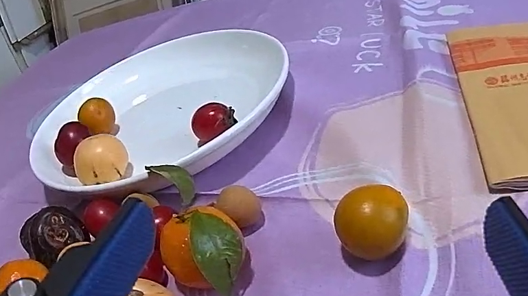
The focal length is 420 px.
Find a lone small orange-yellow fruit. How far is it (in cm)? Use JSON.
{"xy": [371, 219], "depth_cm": 19.2}
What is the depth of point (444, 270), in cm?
18.8
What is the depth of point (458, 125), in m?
0.28
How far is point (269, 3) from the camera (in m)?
0.64
